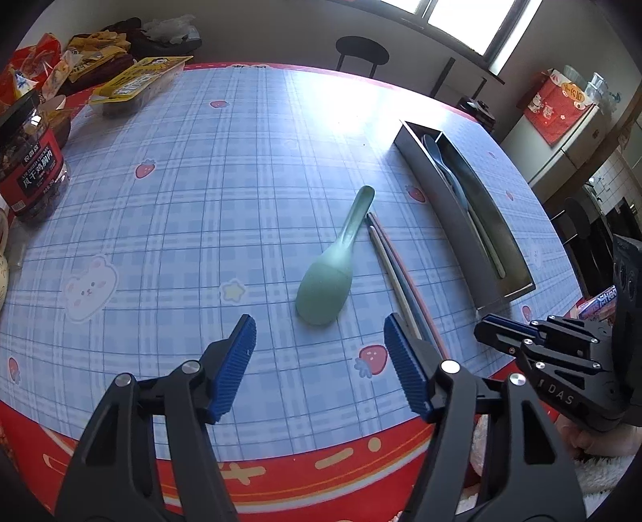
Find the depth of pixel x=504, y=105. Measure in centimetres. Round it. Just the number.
123

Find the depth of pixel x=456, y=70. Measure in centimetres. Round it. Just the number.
103

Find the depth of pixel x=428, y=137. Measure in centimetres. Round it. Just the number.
33

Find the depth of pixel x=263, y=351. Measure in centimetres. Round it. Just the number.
16

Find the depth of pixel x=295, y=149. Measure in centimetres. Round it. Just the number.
27

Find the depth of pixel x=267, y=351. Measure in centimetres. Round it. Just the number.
16

